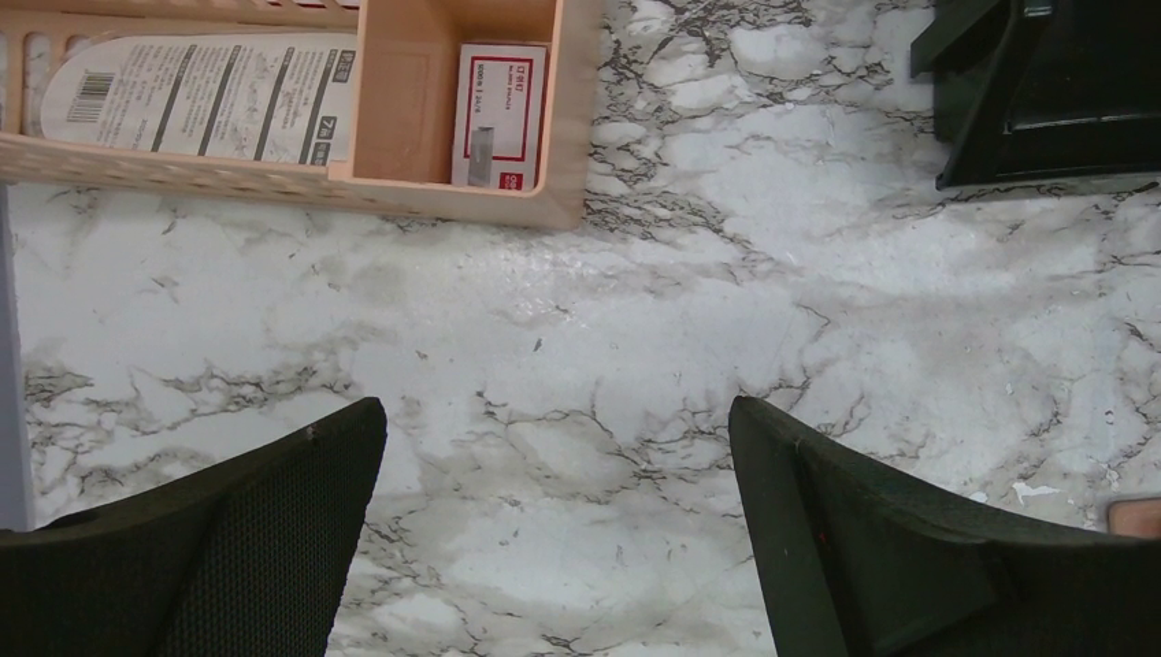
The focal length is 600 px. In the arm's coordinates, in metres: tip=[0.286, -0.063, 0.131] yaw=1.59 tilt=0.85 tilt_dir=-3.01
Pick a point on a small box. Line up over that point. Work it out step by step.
Small box: pixel (501, 69)
Going straight down, the gripper lands at: (601, 368)
Offset right in the picture: about -0.040 m
Offset up in the picture: about 0.129 m
Picture right, in the arm's axes = (cos(yaw), sin(yaw)) = (cos(1.59), sin(1.59)) = (-0.019, 1.000)
Picture up, in the arm's axes = (-sin(yaw), cos(yaw)) = (-1.000, -0.019)
Move = offset right * picture right + offset up * picture up = -0.040 * (-0.019, 1.000) + 0.129 * (-1.000, -0.019) = (-0.128, -0.042) m
New position = tip + move = (0.286, -0.063) + (-0.128, -0.042) = (0.158, -0.105) m
Length of the move = sqrt((-0.128)^2 + (-0.042)^2) = 0.135 m
Lined up already (within 0.02 m)? 0.135 >= 0.02, so no
